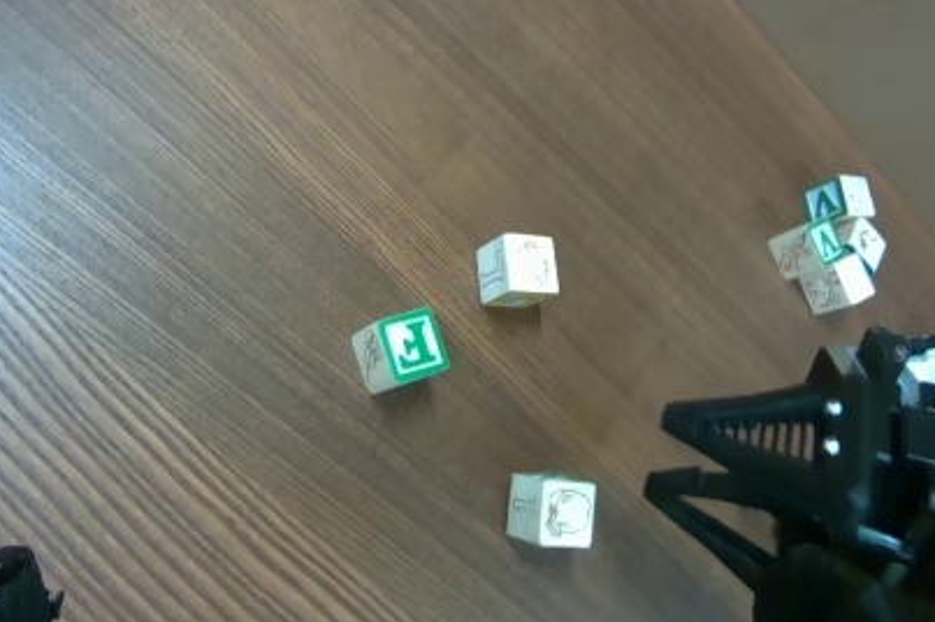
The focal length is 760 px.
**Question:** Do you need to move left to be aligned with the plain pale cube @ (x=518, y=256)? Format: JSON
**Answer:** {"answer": false}

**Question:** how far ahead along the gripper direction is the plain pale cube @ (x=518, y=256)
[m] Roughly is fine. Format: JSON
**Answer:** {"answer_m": 0.28}

